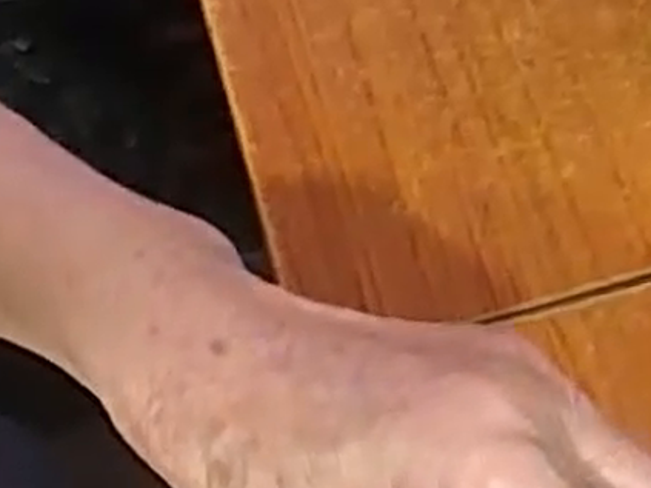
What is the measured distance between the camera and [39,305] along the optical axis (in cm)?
26.1

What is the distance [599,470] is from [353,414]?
50mm

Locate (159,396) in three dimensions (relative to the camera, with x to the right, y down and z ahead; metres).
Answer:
(-0.034, 0.031, 0.245)

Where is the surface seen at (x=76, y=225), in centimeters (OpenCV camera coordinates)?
(-5.6, -0.4, 26.3)

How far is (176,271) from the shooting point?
0.846 feet

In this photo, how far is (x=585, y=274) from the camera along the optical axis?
37.6 centimetres

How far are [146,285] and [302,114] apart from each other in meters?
0.157

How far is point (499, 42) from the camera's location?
16.02 inches

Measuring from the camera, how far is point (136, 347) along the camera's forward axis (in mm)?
250

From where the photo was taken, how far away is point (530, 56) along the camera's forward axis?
0.406 meters

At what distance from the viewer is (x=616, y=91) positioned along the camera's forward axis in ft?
1.315

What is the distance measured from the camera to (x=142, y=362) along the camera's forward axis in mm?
249

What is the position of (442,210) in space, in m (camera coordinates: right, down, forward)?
(0.039, -0.011, 0.384)

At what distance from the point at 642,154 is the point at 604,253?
4.0 centimetres

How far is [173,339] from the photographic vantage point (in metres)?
0.247

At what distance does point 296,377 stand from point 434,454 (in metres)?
0.034

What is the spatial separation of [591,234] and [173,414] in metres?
0.186
